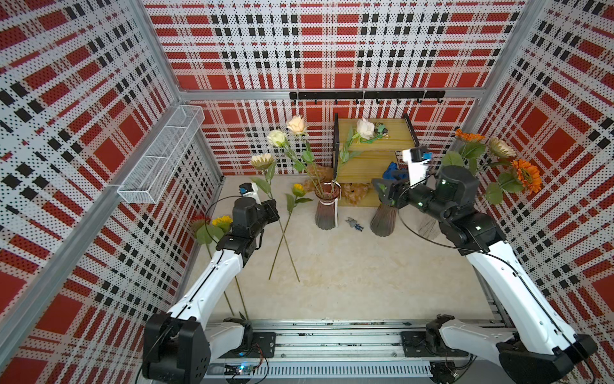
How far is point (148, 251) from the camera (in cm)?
77.2
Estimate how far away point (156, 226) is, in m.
0.81
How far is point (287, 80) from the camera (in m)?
0.90
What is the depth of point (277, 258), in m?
0.95
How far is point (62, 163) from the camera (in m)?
0.52
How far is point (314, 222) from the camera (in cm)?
104.7
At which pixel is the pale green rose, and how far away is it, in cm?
(276, 137), 80.0 cm
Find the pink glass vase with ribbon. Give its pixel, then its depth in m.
(327, 193), 0.939 m
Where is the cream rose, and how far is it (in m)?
(297, 124), 0.783 m
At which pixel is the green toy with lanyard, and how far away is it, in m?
(380, 130), 0.902 m
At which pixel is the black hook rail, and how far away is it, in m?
(295, 95), 0.901 m
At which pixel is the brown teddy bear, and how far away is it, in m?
(351, 192), 1.062 m
